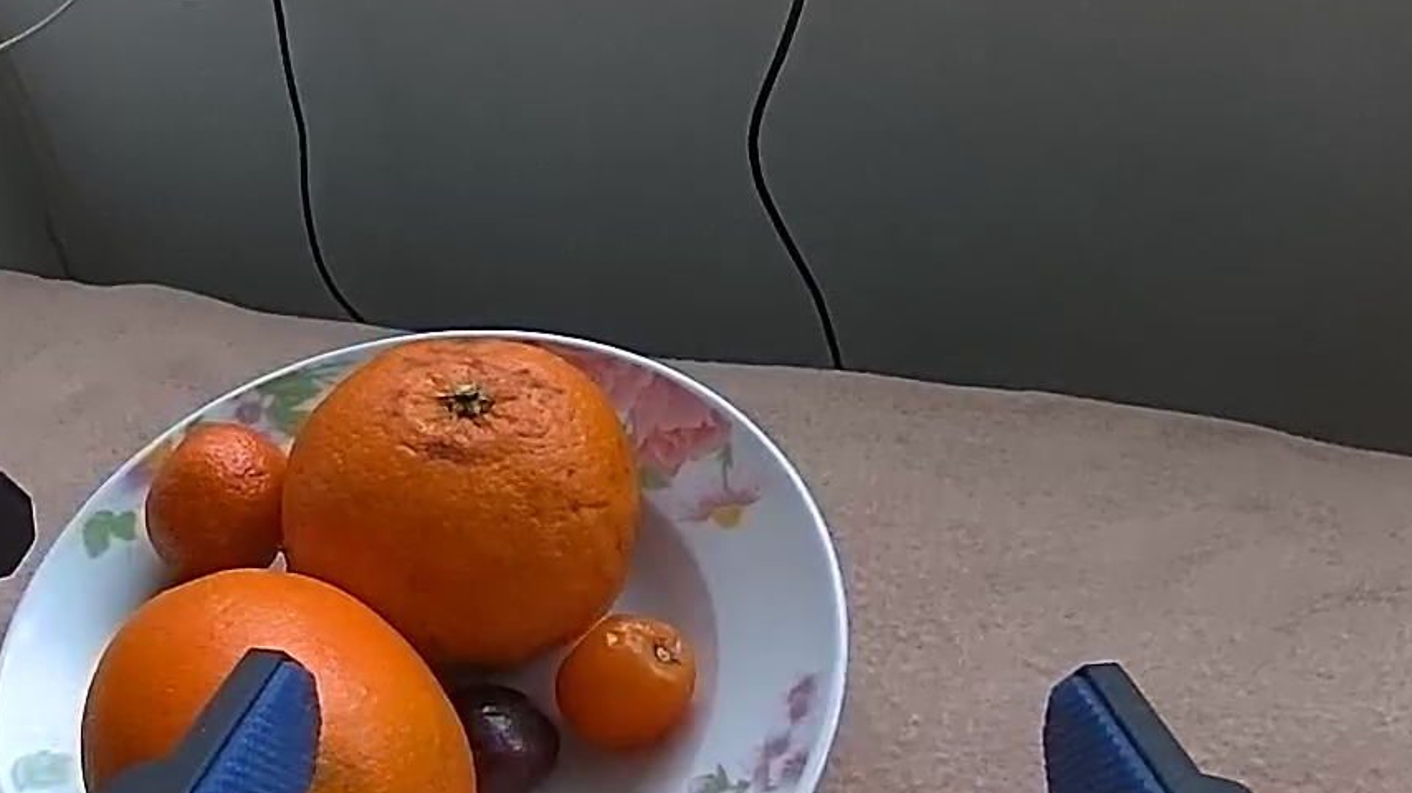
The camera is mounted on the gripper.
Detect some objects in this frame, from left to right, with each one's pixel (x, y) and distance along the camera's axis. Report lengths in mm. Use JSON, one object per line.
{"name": "orange fruit", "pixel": [214, 499], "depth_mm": 201}
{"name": "orange fruit", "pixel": [481, 496], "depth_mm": 182}
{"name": "orange fruit", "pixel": [627, 683], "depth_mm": 182}

